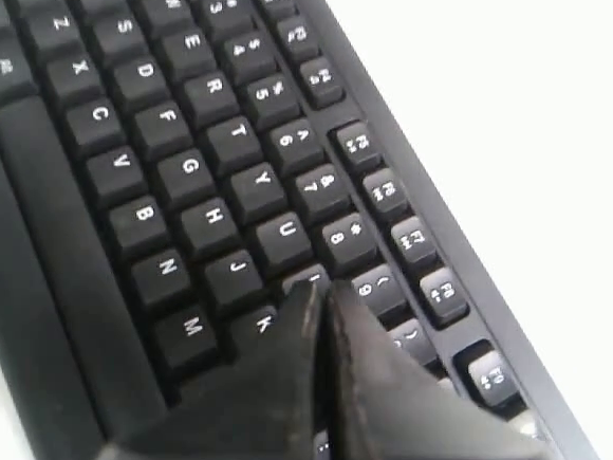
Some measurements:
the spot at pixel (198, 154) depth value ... 17.0 cm
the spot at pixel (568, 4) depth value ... 23.2 cm
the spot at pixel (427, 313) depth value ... 16.5 cm
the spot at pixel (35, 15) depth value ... 17.8 cm
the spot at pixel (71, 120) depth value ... 16.8 cm
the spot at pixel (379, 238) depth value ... 17.1 cm
